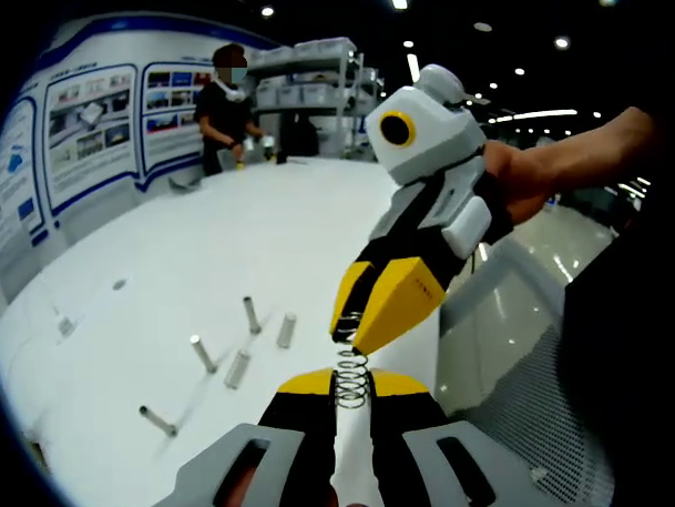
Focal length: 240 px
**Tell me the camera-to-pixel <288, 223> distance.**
61.1 cm

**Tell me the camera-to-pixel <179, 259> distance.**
43.5 cm

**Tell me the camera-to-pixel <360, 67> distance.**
208.3 cm

